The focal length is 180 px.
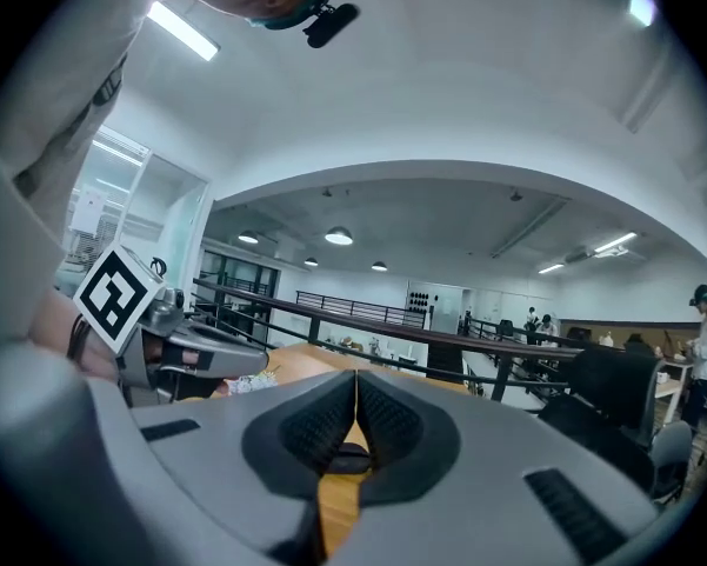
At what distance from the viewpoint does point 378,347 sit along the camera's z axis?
4.914 meters

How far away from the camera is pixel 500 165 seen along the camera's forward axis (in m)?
0.800

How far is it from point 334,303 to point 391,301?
6.226 ft

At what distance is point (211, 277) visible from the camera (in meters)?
4.327

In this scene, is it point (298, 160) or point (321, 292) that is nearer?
point (298, 160)

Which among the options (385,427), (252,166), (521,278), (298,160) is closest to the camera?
(385,427)

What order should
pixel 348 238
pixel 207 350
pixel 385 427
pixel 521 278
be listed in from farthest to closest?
pixel 521 278, pixel 348 238, pixel 207 350, pixel 385 427

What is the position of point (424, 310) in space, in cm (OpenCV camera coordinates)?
(215.3, 83.1, 520.3)

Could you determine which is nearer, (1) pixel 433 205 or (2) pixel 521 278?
(1) pixel 433 205

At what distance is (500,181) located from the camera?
919 mm

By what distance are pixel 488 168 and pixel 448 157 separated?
0.275 m

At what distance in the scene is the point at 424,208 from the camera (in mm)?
3280

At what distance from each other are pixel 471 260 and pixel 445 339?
469.9 centimetres

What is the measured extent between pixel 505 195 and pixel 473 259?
8.360 feet

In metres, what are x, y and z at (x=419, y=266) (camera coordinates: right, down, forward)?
(1.916, -0.478, 4.994)

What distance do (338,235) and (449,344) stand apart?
8.088ft

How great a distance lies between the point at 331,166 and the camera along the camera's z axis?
1.281m

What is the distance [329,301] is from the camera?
606.5 centimetres

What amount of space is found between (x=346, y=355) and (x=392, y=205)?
3.228m

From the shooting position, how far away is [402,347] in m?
4.581

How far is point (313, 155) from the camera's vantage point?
1.386 m

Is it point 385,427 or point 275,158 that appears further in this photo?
point 275,158

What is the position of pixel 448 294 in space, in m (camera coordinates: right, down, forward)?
(2.883, 0.360, 5.017)
